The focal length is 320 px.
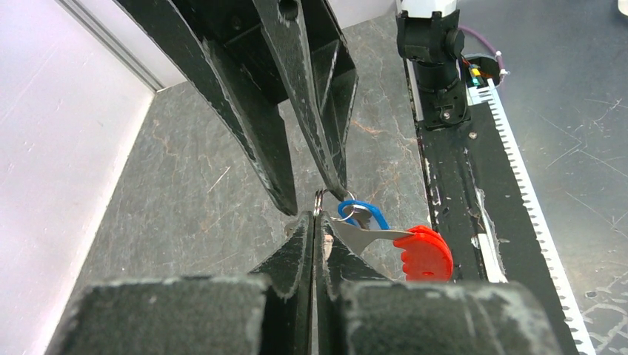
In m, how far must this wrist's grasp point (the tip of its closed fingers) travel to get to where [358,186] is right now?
0.376

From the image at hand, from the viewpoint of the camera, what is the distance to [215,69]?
0.454 feet

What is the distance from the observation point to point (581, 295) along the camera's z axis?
1.122 feet

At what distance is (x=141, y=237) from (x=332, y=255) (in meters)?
0.665

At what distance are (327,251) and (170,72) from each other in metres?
0.993

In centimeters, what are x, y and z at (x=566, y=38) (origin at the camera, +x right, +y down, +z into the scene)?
(40.2, -22.9, 51.5)

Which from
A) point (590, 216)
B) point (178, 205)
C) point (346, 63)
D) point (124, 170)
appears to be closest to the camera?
point (346, 63)

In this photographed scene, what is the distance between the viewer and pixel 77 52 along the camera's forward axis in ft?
2.508

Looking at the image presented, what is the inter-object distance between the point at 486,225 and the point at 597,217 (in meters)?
0.119

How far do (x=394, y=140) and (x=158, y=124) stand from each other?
633 millimetres

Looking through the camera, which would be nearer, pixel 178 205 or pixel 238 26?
pixel 238 26

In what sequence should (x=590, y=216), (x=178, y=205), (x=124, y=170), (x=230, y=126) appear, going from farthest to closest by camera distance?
(x=124, y=170)
(x=178, y=205)
(x=590, y=216)
(x=230, y=126)

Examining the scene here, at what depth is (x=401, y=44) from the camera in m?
0.469

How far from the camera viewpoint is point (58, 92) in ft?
2.322

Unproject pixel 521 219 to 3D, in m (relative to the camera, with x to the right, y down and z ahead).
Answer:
(0.256, 0.052, 0.402)

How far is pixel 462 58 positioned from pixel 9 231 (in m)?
0.882

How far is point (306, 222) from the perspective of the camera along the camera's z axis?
0.429 ft

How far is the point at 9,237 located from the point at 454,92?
2.735 feet

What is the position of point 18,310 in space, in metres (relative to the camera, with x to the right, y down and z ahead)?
(-0.547, 0.240, 0.578)

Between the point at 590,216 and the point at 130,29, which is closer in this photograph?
the point at 590,216

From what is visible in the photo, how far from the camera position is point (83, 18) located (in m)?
0.777

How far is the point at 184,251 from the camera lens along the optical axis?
582 millimetres

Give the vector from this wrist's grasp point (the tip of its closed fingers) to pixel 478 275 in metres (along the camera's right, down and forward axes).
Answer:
(0.197, 0.100, 0.241)

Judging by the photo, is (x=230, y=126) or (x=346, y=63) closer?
(x=230, y=126)

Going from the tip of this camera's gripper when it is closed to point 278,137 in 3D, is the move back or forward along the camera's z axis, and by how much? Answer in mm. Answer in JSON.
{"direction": "forward", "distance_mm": 22}

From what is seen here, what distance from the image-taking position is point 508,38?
560mm

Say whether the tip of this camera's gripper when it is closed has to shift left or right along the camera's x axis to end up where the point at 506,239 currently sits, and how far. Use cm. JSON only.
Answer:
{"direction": "right", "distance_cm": 23.6}
